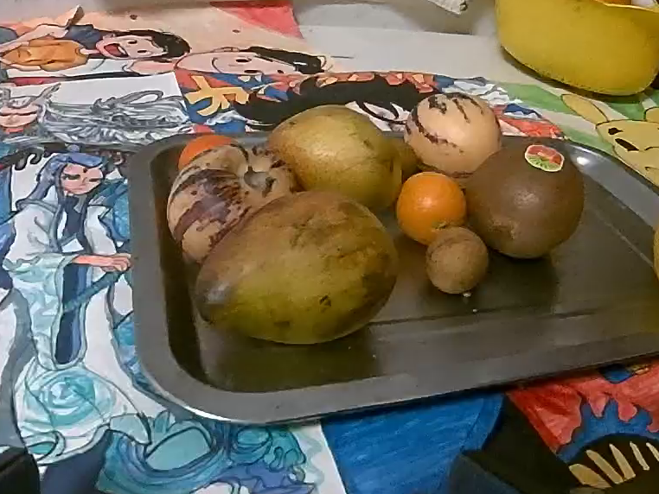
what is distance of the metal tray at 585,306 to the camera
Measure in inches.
Approx. 10.2 inches.
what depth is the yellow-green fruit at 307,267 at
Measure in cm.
Approx. 19.8 centimeters.
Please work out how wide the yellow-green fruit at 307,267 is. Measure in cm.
Approx. 6.5 centimeters.
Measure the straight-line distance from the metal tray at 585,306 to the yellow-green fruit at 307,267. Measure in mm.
Approx. 147 millimeters.
